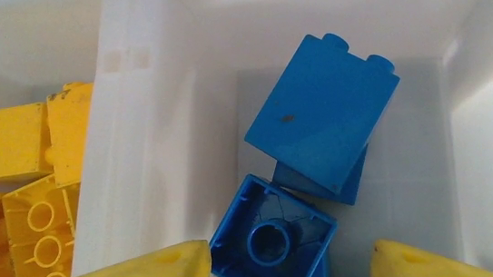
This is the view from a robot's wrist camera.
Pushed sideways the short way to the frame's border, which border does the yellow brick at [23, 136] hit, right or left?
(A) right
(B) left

(B) left

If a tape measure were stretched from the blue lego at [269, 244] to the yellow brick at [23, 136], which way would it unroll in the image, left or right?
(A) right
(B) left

(B) left

